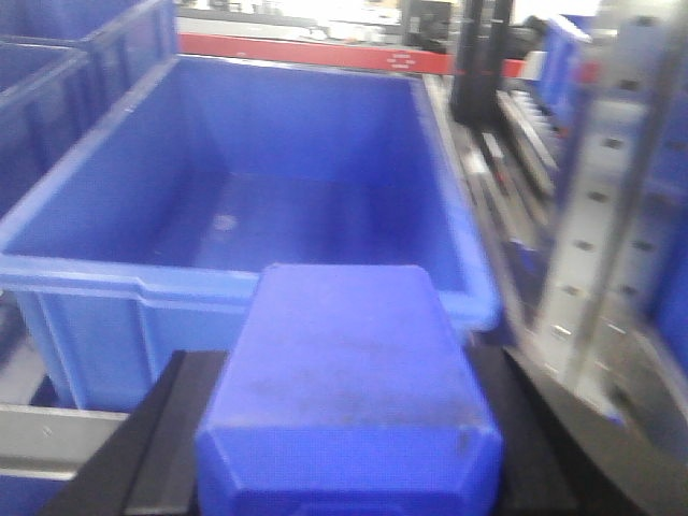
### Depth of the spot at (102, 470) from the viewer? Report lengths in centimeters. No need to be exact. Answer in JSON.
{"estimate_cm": 7}

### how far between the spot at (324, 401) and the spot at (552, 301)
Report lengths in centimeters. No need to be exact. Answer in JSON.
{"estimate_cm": 51}

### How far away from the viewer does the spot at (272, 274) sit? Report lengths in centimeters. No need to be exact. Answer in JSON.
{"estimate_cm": 11}

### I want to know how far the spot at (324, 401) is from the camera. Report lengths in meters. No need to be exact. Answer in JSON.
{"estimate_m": 0.07}

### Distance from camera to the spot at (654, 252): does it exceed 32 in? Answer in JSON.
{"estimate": false}

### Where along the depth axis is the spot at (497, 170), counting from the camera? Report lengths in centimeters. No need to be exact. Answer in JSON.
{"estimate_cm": 93}

